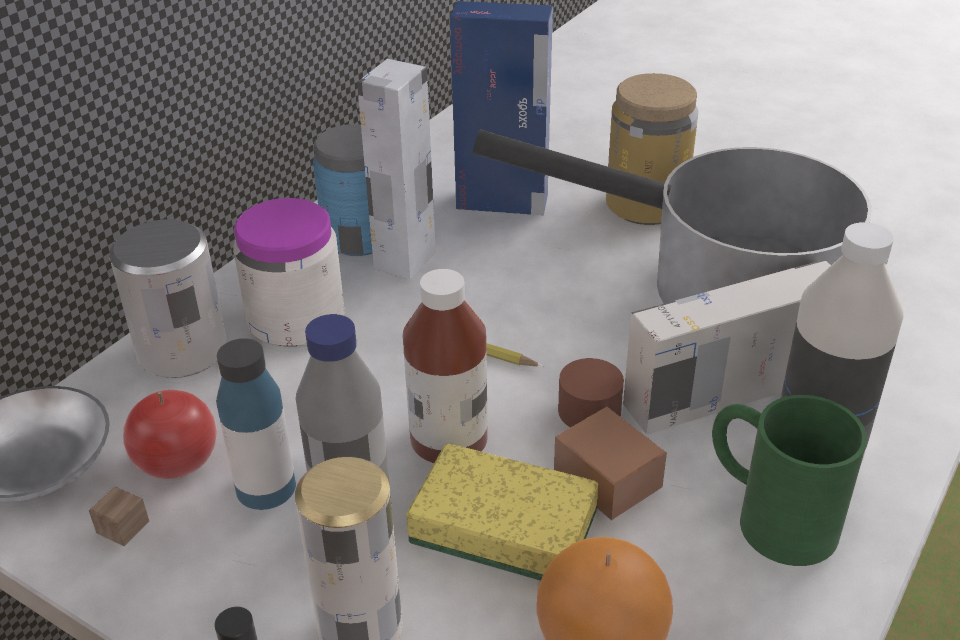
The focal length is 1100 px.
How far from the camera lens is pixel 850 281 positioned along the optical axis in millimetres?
714

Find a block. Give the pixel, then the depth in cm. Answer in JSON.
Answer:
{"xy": [119, 516], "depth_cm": 74.5}

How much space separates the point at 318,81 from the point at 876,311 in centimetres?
72.1

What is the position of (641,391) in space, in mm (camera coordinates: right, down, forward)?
(121, 53, 824)

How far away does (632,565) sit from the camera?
0.65 meters

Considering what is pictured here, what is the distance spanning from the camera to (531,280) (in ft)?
3.26

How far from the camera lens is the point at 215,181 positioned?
3.732 ft

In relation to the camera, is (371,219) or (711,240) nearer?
(711,240)

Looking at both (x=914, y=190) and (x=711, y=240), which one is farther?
(x=914, y=190)

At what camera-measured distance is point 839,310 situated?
71.9 centimetres

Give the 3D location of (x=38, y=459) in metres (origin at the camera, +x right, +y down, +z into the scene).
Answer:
(-0.328, 0.104, 0.819)

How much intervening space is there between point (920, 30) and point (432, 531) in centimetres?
103.1

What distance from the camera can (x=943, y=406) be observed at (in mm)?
856

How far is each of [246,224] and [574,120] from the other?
474 millimetres

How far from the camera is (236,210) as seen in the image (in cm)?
118.0

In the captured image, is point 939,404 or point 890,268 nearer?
point 939,404

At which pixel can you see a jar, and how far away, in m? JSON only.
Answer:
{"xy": [287, 268], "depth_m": 0.871}

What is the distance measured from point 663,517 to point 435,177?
497 millimetres

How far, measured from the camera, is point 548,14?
3.173 ft
